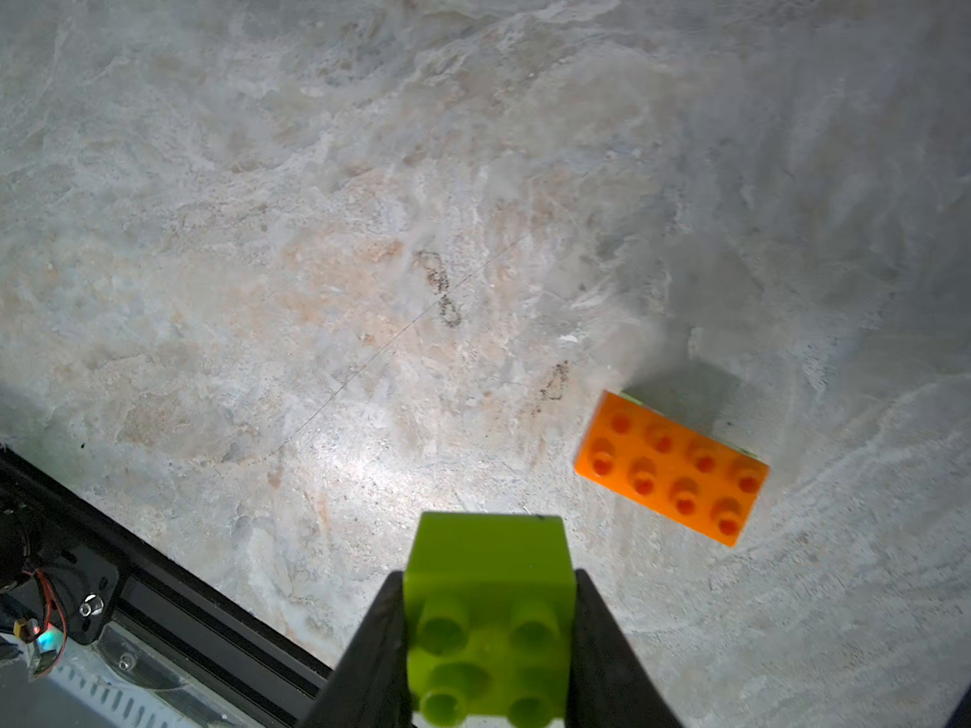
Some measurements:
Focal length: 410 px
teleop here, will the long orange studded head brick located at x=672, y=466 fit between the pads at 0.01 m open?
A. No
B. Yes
A
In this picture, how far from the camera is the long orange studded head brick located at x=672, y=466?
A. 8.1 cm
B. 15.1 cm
B
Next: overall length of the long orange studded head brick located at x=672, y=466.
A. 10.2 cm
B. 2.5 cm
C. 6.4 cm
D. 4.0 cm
C
